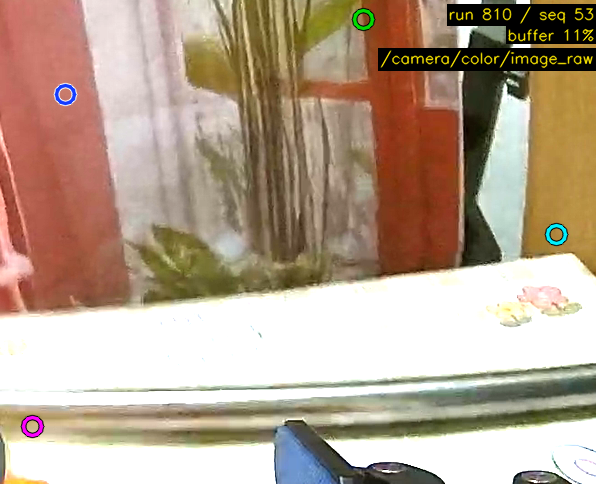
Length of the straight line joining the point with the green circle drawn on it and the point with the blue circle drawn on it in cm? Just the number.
31.4
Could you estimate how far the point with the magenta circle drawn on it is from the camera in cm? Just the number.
38.6
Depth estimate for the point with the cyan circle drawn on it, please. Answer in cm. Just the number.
59.4
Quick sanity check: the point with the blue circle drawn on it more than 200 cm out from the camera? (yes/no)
no
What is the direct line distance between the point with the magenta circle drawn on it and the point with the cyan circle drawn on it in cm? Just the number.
46.8
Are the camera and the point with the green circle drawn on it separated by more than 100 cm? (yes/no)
no
